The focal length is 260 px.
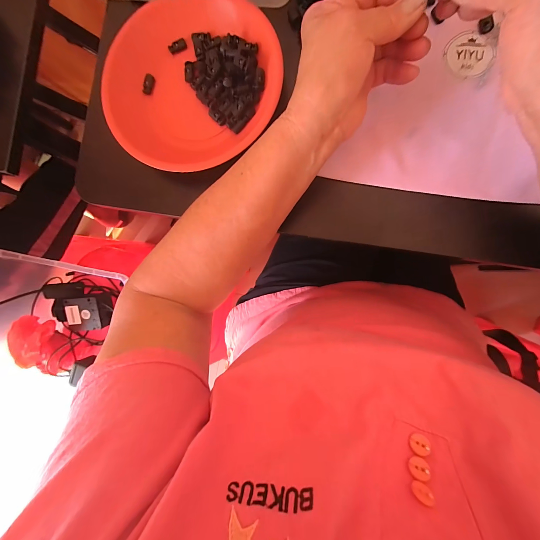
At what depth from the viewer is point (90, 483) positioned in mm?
138

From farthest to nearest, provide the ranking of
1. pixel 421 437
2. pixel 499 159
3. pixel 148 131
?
1. pixel 148 131
2. pixel 499 159
3. pixel 421 437

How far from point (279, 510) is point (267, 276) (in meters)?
0.322

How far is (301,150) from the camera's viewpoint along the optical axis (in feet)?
0.670

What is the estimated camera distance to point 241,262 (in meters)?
0.252

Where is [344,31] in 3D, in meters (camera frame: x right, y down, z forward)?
(0.051, -0.164, 0.169)

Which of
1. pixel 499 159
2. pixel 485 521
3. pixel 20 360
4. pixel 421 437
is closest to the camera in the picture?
pixel 485 521

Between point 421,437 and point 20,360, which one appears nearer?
point 421,437

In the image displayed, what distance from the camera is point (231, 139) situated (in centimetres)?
28.3

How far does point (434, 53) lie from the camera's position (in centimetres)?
24.8

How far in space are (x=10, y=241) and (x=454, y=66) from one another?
1.150 metres

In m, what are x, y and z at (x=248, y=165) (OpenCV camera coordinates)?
(-0.017, -0.088, 0.214)

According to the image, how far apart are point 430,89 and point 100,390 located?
1.282 feet

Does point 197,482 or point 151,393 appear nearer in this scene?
point 197,482

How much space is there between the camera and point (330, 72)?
17.7cm

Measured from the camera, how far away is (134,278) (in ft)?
0.840

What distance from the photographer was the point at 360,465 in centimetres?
15.5

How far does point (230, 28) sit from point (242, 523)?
0.411 meters

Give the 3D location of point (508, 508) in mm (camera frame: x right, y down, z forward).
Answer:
(123, 123, 135)

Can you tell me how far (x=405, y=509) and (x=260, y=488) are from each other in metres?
0.079

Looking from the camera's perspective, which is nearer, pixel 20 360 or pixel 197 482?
pixel 197 482

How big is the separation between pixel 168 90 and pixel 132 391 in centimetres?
32.2

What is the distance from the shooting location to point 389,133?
0.845 ft
